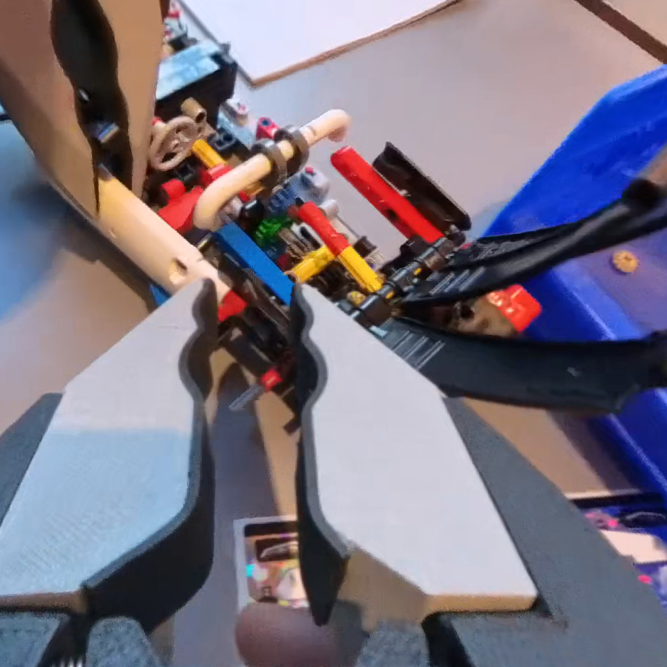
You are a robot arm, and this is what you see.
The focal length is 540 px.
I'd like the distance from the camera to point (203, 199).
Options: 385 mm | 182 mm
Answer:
182 mm
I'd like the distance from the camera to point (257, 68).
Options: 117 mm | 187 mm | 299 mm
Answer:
299 mm
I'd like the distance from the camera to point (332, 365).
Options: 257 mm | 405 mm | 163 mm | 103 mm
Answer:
103 mm
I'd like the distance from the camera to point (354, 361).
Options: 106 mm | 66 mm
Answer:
106 mm
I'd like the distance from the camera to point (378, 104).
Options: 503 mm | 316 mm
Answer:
316 mm
